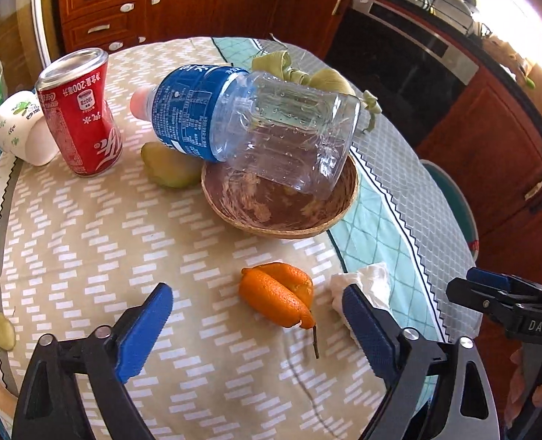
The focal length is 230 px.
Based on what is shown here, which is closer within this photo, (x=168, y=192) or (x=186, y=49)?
(x=168, y=192)

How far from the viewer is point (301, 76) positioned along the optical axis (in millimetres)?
207

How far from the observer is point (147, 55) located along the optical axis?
0.249m

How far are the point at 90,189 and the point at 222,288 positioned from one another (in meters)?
0.130

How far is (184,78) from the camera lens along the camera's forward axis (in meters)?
0.105

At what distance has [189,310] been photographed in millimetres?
119

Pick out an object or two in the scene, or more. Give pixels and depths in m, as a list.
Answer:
- table [78, 245]: 0.115 m
- bowl [281, 204]: 0.168 m

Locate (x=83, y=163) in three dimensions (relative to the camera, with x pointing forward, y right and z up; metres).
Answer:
(0.124, -0.141, 0.045)

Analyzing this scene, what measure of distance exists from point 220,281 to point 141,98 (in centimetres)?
14.1

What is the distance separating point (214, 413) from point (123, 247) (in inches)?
4.70

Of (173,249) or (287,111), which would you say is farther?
(173,249)

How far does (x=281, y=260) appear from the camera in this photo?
14.9 centimetres

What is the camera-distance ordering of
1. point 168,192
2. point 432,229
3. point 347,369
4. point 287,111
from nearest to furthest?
point 287,111
point 347,369
point 168,192
point 432,229

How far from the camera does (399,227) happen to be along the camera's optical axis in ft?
0.632

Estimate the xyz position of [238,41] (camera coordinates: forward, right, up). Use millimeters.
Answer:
(326, -54, 336)

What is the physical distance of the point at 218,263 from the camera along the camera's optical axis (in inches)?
5.41

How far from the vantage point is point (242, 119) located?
103mm

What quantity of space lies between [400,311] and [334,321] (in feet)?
0.214
